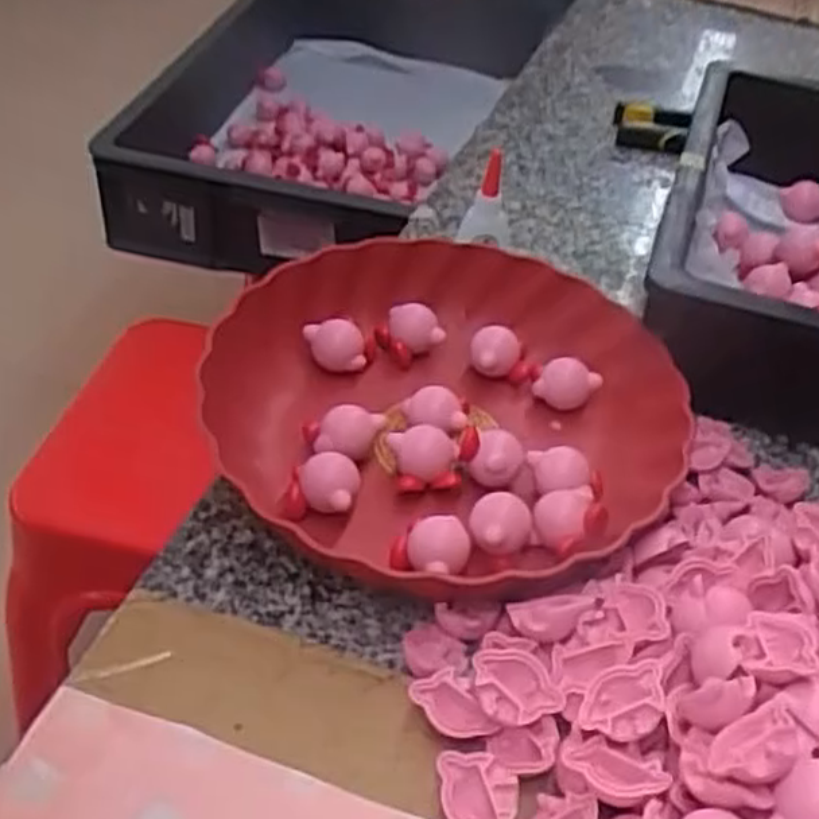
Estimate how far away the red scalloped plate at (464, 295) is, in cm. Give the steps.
Endpoints: (201, 419), (693, 419)
True span ≈ 25.8 cm
Apparent span = 693 − 201 = 492 px
Focal length ≈ 980 px
Distance from the camera = focal length × true span ÷ apparent span = 980 × 25.8 ÷ 492 = 51.4 cm
